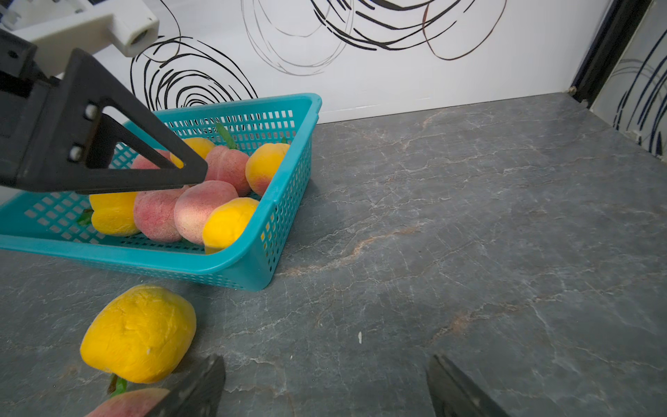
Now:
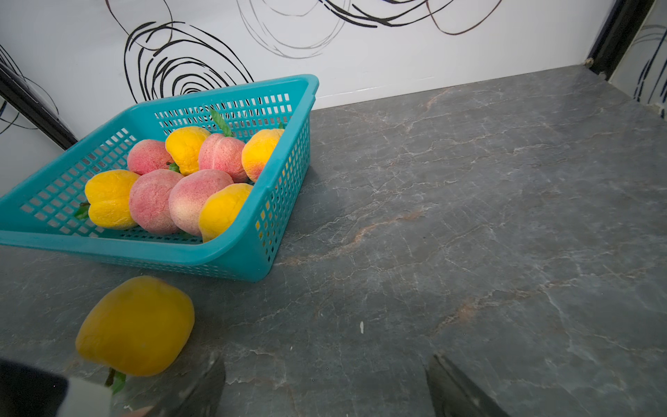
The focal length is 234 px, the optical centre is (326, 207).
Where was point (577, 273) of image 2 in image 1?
[561, 289]
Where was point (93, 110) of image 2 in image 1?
hidden
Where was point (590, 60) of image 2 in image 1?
[573, 89]
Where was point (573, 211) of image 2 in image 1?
[558, 230]
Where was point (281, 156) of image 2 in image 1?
[286, 172]
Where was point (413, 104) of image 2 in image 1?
[410, 123]
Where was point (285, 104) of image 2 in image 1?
[288, 120]
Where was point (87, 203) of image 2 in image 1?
[90, 210]
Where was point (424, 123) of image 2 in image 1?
[420, 141]
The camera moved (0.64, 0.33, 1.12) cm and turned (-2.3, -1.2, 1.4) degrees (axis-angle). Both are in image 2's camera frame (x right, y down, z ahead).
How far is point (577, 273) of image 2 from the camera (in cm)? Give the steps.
In image 1: (561, 289)
Lens distortion: small
Without the rotation = (561, 289) rotated by (2.3, 1.2, -1.4) degrees = (570, 274)
Disparity in x = 570 - 577 = -7 px, too small to triangulate
Estimated depth ≈ 18.8 cm
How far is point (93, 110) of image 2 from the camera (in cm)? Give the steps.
In image 1: hidden, so can't triangulate
Estimated depth ≈ 59.8 cm
